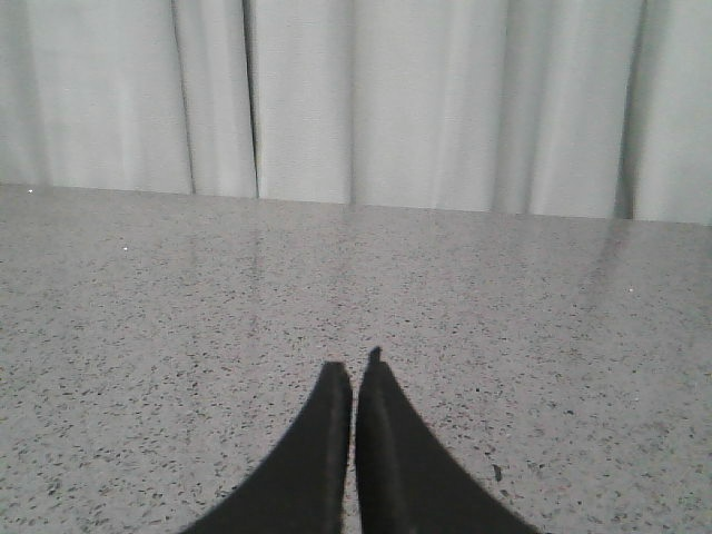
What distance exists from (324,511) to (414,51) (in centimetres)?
56.5

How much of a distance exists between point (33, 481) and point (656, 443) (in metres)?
0.272

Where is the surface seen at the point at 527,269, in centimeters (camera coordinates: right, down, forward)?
(14.1, 2.0, 45.5)

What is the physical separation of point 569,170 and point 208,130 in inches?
15.55

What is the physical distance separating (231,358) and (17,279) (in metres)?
0.199

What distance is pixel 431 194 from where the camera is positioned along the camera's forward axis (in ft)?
1.991

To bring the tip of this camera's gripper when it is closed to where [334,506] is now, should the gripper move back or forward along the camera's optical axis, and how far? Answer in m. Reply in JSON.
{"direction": "back", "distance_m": 0.051}

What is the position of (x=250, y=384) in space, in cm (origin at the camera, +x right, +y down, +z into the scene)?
(-5.5, 7.3, 28.7)

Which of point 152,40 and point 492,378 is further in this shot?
point 152,40

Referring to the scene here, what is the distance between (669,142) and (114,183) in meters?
0.607

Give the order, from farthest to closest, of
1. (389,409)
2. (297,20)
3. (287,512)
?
(297,20) → (389,409) → (287,512)

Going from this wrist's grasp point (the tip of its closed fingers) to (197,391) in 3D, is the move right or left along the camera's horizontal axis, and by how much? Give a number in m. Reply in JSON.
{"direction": "left", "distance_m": 0.081}

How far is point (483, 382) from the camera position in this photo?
299 mm

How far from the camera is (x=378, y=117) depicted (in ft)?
1.997

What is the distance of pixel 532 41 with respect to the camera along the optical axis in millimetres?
568

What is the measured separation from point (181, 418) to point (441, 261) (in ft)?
0.860

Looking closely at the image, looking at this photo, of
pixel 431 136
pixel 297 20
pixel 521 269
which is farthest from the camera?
pixel 431 136

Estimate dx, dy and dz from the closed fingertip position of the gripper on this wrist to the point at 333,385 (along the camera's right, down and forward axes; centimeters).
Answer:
(-0.4, -0.8, -1.7)

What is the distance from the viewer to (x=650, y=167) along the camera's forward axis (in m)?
0.597

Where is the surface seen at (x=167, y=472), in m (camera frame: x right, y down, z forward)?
(-0.078, 0.094, 0.229)

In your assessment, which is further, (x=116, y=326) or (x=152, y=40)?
(x=152, y=40)

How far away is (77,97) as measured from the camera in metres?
0.598

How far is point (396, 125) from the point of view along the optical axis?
1.981 feet

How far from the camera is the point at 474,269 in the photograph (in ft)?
1.474

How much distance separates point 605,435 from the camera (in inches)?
10.32

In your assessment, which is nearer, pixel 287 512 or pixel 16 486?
pixel 287 512

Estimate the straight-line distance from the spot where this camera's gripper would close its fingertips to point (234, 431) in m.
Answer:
0.157
